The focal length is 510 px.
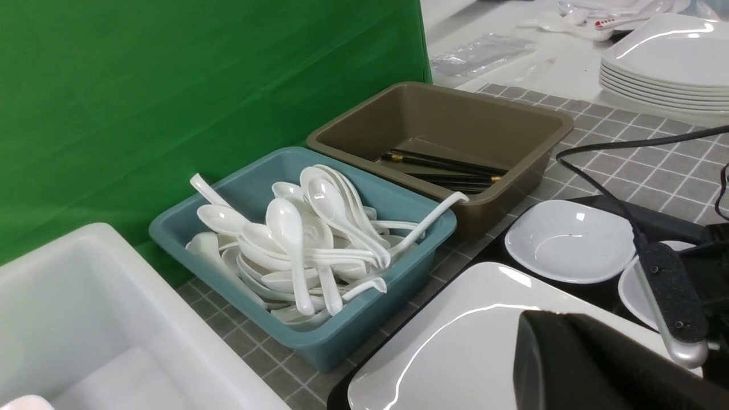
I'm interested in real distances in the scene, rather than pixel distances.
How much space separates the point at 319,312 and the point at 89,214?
0.278 m

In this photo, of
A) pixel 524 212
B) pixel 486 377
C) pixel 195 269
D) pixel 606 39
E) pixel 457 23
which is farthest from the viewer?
pixel 457 23

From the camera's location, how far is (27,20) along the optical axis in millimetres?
457

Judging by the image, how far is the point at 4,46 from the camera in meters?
0.453

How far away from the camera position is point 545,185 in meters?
0.693

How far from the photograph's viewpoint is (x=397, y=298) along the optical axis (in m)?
0.529

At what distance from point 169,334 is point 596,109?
0.724 meters

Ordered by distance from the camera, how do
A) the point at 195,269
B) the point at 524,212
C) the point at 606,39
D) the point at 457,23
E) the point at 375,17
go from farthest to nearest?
the point at 457,23 → the point at 606,39 → the point at 375,17 → the point at 524,212 → the point at 195,269

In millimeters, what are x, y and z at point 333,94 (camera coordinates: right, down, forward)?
(-48, -170, 748)

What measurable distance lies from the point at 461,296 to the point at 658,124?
0.461 metres

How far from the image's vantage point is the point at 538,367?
0.095m

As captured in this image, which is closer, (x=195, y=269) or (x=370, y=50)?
(x=195, y=269)

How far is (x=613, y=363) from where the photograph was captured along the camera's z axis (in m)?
0.092

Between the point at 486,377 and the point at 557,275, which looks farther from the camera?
the point at 557,275

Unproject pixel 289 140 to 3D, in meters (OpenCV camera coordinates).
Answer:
(-0.108, -0.100, 0.723)

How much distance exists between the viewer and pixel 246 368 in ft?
1.136

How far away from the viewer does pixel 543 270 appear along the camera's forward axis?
54.4 cm

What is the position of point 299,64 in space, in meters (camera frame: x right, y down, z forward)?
(-0.089, -0.196, 0.686)

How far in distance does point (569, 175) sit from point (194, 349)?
54.1 cm

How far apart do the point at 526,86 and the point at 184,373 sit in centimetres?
76.5

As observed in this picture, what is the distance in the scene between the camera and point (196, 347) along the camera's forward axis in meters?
0.371

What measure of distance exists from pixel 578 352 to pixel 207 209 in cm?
57.4
